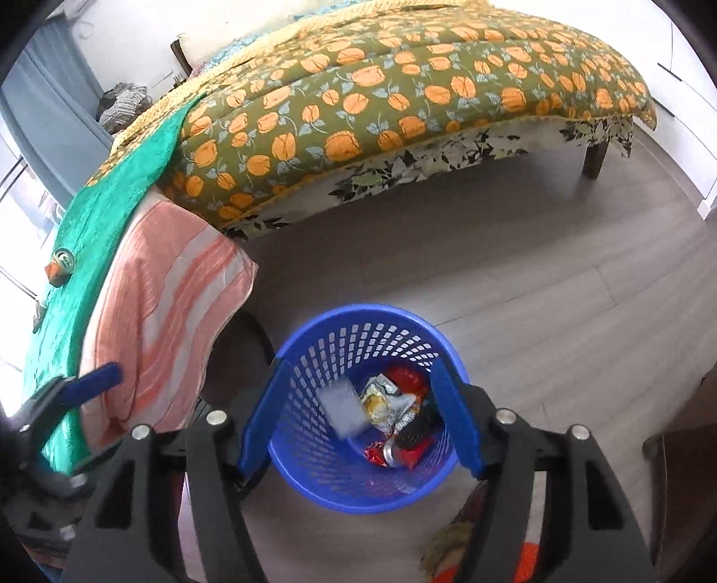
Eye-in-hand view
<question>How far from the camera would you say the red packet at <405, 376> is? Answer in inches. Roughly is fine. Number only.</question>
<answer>19</answer>
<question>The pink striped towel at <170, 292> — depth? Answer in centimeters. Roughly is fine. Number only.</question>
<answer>30</answer>
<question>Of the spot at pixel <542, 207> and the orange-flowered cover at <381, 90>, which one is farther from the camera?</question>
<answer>spot at pixel <542, 207></answer>
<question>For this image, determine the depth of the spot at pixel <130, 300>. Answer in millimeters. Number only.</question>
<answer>210</answer>
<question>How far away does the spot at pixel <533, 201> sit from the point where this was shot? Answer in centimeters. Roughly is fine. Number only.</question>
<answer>65</answer>
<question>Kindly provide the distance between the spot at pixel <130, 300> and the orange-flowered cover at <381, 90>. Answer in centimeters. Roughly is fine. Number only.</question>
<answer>43</answer>
